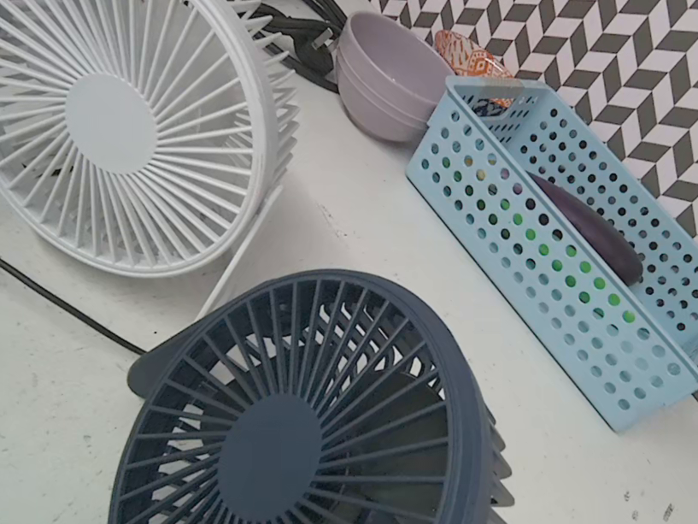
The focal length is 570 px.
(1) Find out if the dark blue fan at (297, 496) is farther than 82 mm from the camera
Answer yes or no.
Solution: yes
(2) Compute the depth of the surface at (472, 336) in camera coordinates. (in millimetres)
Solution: 419 mm
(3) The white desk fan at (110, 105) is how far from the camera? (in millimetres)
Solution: 236 mm
